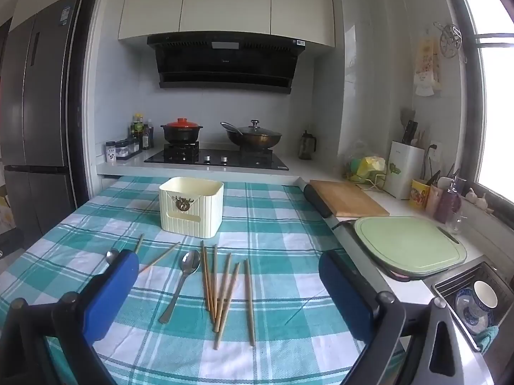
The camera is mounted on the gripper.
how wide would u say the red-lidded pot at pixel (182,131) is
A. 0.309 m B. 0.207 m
B
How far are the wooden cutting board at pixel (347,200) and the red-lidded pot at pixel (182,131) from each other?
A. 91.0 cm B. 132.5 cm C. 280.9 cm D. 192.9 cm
A
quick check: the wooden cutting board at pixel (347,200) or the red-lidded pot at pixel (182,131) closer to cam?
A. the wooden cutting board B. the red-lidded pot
A
